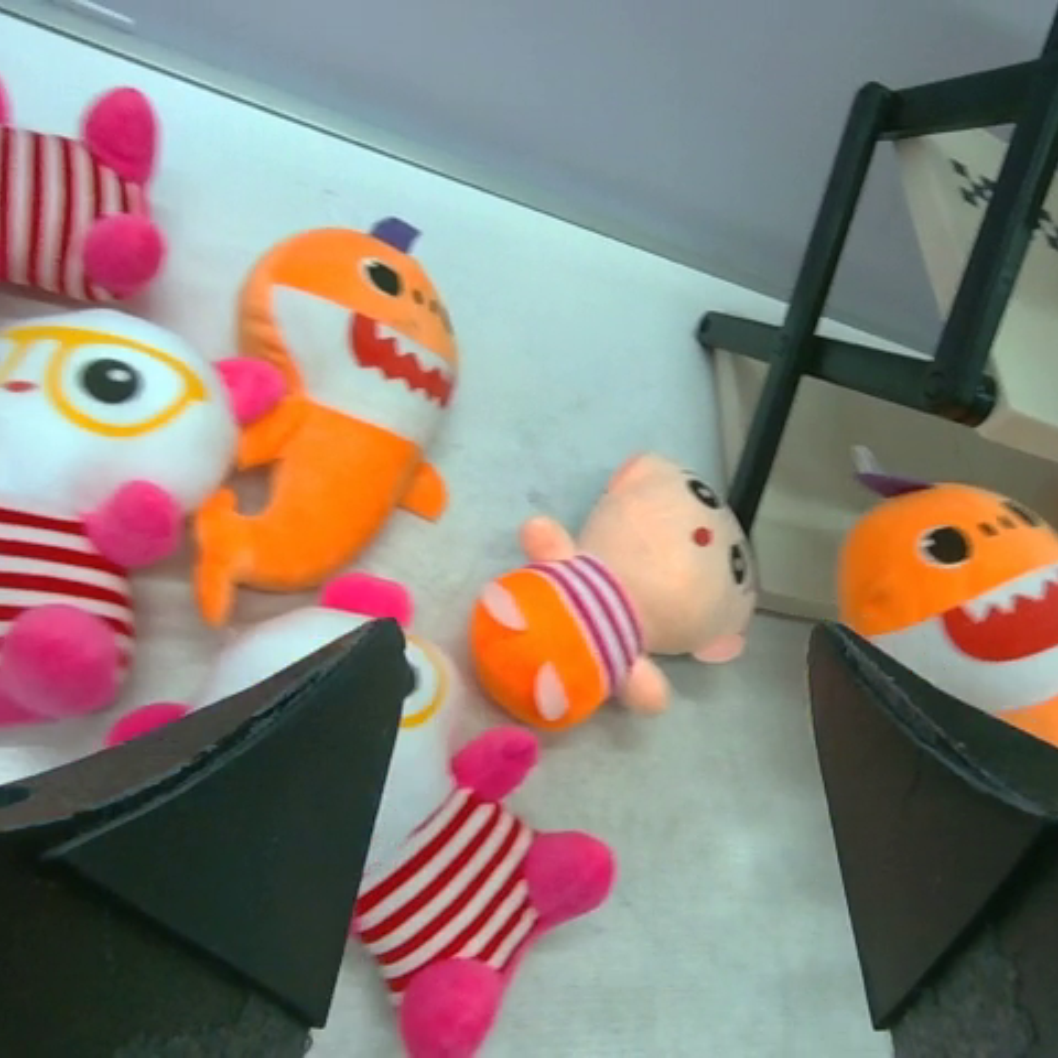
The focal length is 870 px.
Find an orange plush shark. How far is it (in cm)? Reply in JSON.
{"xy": [342, 309], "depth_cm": 41.6}
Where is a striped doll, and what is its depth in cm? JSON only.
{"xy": [49, 214], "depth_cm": 40.2}
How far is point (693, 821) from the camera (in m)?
0.48
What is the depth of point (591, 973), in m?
0.42
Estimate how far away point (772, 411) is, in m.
0.53
